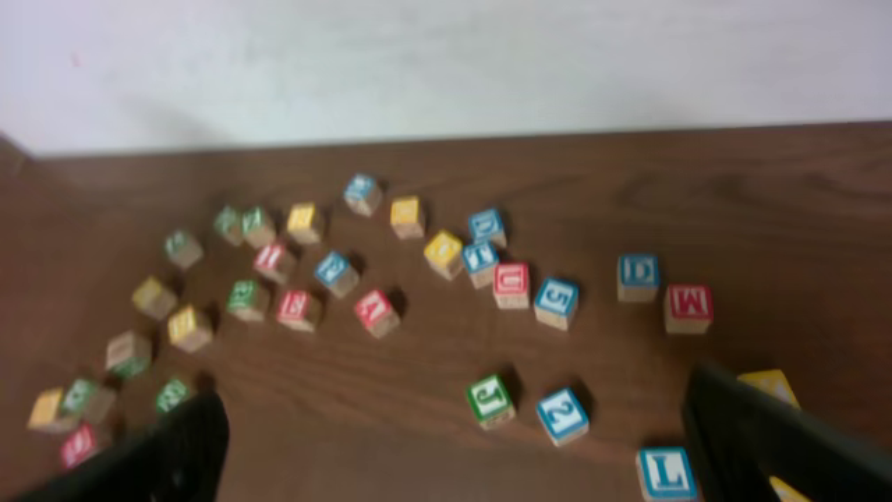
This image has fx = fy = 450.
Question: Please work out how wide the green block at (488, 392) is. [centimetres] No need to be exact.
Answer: 3

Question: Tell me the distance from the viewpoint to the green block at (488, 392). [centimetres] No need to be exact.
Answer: 36

